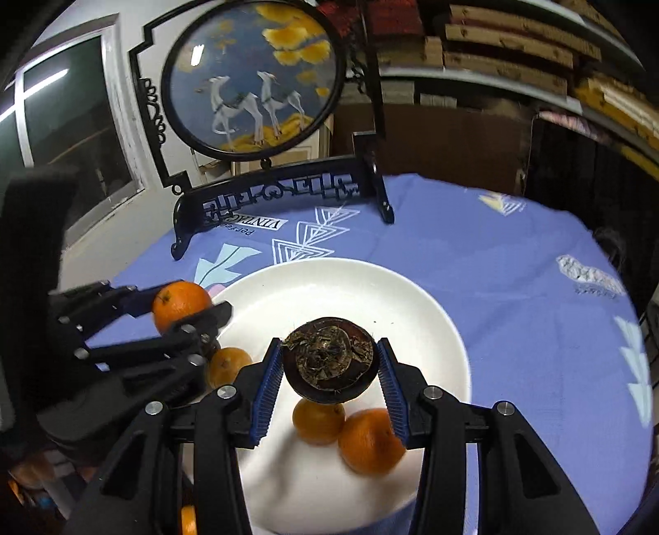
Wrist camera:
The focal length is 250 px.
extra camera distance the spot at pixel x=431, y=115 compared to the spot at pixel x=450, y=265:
50.1 cm
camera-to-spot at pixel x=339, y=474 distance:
14.1 cm
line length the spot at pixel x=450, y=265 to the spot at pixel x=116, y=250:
136.8 cm
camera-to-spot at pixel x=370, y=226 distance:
38.5 cm
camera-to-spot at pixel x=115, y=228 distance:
88.9 cm
